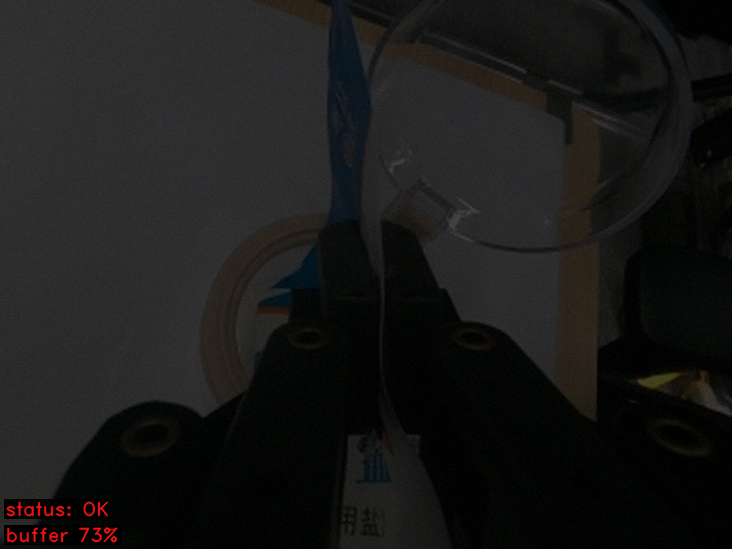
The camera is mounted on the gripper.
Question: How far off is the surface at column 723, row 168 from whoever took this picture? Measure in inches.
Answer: 56.6

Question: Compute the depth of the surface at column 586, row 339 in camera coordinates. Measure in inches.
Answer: 12.5

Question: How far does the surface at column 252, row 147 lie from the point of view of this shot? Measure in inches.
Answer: 10.6

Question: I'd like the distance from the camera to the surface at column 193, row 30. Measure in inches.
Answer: 10.9

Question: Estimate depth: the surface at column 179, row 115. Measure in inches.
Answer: 10.2

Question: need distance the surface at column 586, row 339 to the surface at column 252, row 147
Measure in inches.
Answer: 9.2

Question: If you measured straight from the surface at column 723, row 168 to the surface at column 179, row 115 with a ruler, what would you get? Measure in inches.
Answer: 63.5

